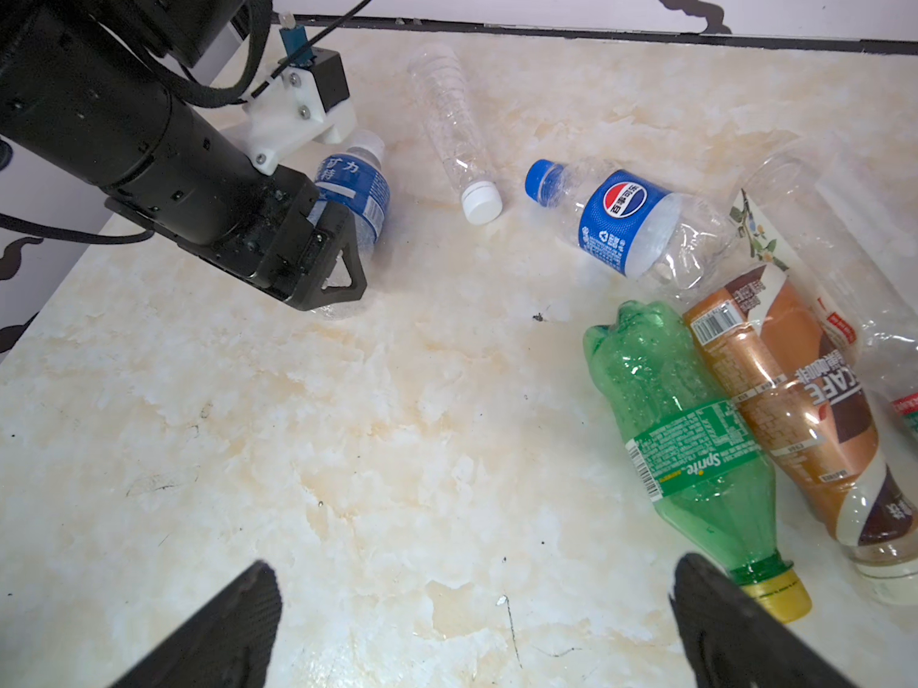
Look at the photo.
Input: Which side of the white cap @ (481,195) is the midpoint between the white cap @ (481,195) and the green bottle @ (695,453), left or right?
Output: right
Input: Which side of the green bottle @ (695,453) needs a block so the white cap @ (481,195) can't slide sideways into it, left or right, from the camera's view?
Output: left
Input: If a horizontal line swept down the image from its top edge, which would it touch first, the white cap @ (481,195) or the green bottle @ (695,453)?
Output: the white cap
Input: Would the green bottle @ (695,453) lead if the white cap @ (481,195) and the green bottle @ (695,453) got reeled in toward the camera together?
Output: yes
